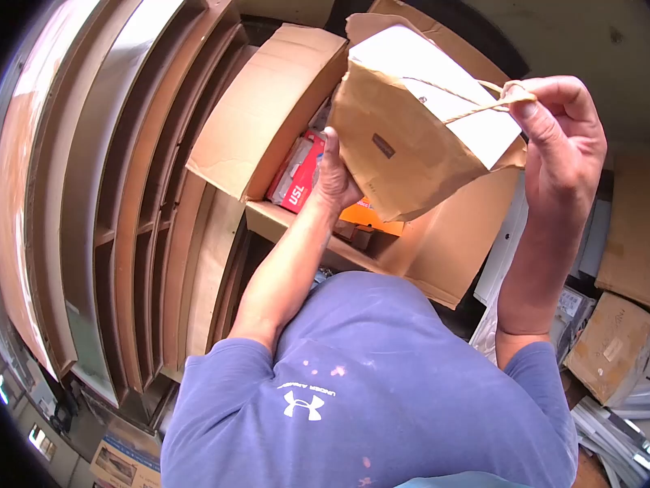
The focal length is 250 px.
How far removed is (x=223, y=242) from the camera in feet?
2.62

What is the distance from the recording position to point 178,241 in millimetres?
689

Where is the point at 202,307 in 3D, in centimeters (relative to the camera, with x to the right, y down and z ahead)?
(-46.4, 23.4, 83.7)

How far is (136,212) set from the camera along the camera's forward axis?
17.90 inches

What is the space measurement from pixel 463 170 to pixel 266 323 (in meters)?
0.32

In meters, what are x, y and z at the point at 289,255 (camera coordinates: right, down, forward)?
(-0.055, 0.018, 0.377)

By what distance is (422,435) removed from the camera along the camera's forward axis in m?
0.16

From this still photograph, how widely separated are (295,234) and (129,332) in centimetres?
57.9

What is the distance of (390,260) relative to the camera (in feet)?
2.04

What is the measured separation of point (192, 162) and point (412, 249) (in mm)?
554

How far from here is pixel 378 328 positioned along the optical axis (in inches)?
12.19

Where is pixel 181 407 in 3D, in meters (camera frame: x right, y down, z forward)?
(-0.159, 0.172, 0.190)

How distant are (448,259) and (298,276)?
36.7 cm

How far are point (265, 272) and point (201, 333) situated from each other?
0.70 metres

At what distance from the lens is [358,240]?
801 millimetres

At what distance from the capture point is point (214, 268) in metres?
0.82

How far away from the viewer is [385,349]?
280 millimetres
